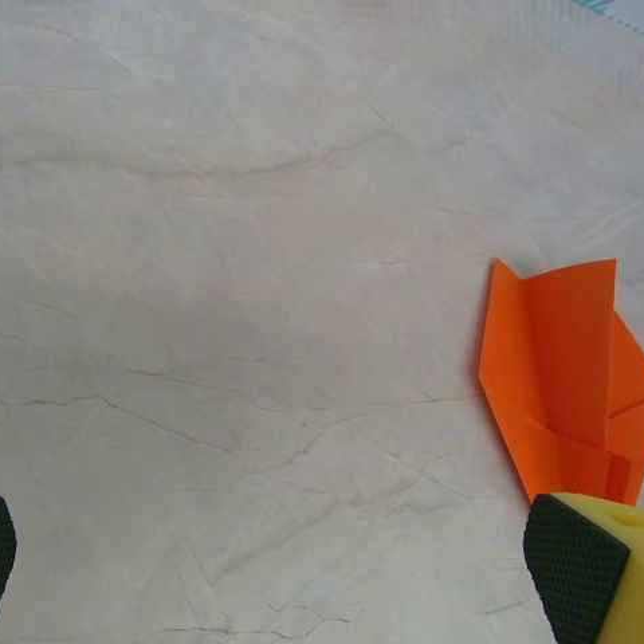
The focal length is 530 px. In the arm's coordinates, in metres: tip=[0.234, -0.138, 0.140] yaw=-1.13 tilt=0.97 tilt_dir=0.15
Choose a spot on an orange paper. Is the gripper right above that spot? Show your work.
Orange paper: at (576, 395)
Where the gripper would land: (139, 556)
Offset right in the image ≈ 0.215 m
Offset up in the image ≈ 0.078 m
Image right, in the arm's axes = (cos(yaw), sin(yaw)) = (cos(-1.13), sin(-1.13)) = (0.427, -0.904)
Image up, in the arm's axes = (-sin(yaw), cos(yaw)) = (0.904, 0.427)
Move = offset right × image right + offset up × image up = 0.215 × (0.427, -0.904) + 0.078 × (0.904, 0.427) = (0.162, -0.161) m
New position = tip + move = (0.234, -0.138) + (0.162, -0.161) = (0.396, -0.299) m
Length of the move = √(0.162² + (-0.161)²) = 0.228 m
Lined up (within 0.02 m)? 0.228 ≥ 0.02, so no
